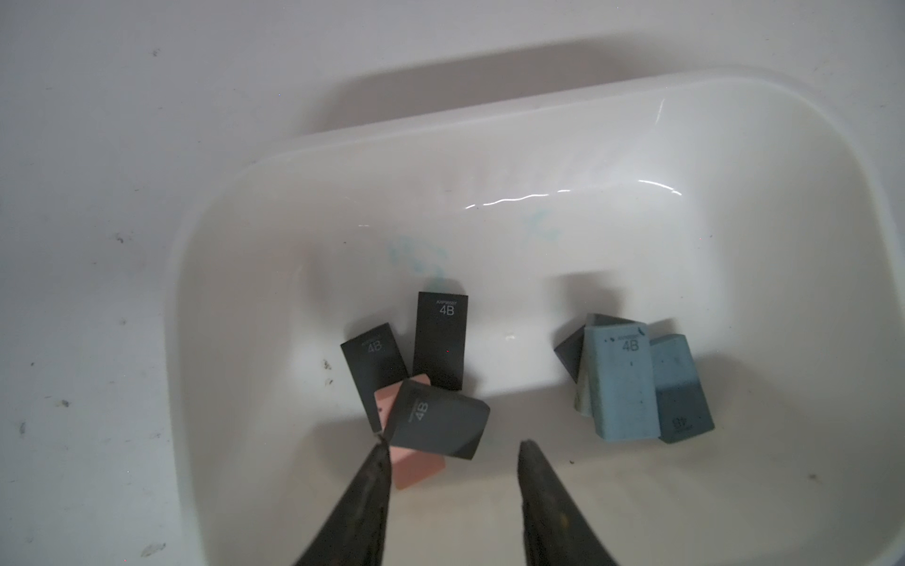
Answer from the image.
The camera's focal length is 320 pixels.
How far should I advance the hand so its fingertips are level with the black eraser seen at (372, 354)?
Around 61mm forward.

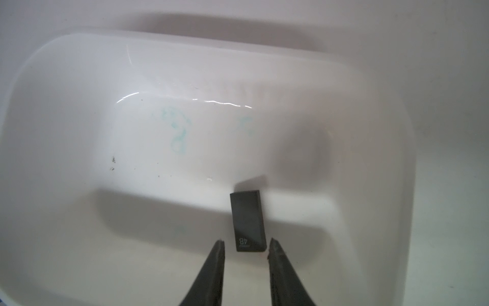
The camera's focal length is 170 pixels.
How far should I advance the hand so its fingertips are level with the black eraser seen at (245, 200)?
Around 50mm forward.

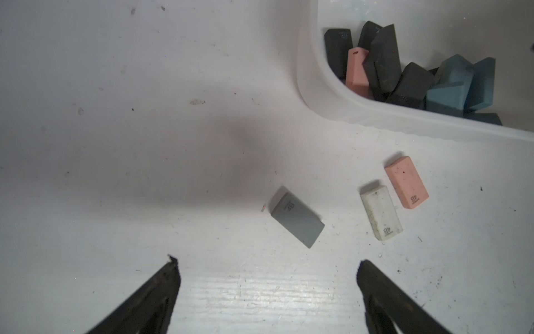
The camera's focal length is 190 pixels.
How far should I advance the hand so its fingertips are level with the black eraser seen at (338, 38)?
Around 150mm forward.

